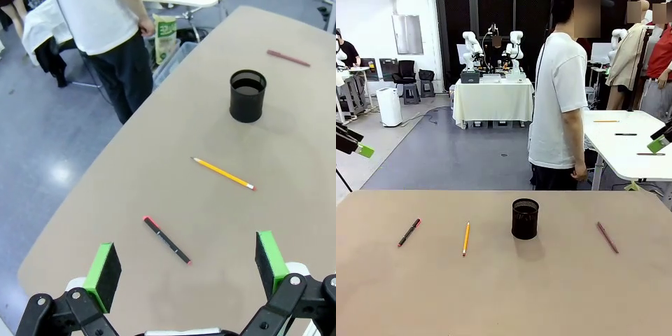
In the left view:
Prompt: Quick one: depth of the reddish-brown pencil @ (x=288, y=57)?
(A) 283.1 cm
(B) 137.2 cm
(C) 66.5 cm
Response: (C)

Prompt: what depth is the yellow-orange pencil @ (x=223, y=173) at
(A) 54.0 cm
(B) 242.5 cm
(C) 25.5 cm
(D) 114.4 cm
Response: (A)

Prompt: Could you figure out which of the pen holder @ (x=246, y=95) and pixel (x=55, y=152) is farther away?
(A) pixel (x=55, y=152)
(B) the pen holder @ (x=246, y=95)
Response: (A)

Prompt: Not the pixel distance, the real one: how far is pixel (x=304, y=53) from the reddish-brown pencil @ (x=288, y=57)?
(A) 6.8 cm
(B) 10.0 cm
(C) 4.6 cm
Response: (A)

Prompt: How far is pixel (x=304, y=53) from me, looking through this camera?
(A) 129.0 cm
(B) 66.9 cm
Response: (B)

Prompt: What depth does the camera see pixel (x=27, y=13) at?
(A) 130.3 cm
(B) 218.6 cm
(C) 77.7 cm
Response: (B)

Prompt: Judging from the image, how far is the yellow-orange pencil @ (x=223, y=173) from the pen holder @ (x=246, y=95)?
(A) 30.2 cm
(B) 17.7 cm
(C) 88.3 cm
(D) 51.7 cm
Response: (B)

Prompt: Find the real distance, not the image one, between pixel (x=330, y=160) and pixel (x=151, y=97).
(A) 4.7 cm
(B) 49.2 cm
(C) 22.5 cm
(D) 10.3 cm
Response: (B)

